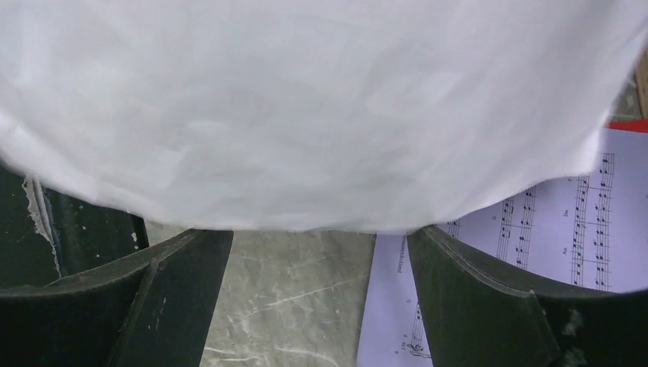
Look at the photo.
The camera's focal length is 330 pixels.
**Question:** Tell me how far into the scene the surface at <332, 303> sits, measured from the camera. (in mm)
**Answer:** 253mm

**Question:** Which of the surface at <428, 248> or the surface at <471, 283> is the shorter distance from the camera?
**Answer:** The surface at <471, 283>

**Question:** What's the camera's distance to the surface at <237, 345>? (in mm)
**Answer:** 254mm

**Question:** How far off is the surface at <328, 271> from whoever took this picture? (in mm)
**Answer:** 253mm

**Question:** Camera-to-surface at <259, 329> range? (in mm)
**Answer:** 254mm

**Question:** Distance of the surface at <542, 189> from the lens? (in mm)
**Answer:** 244mm

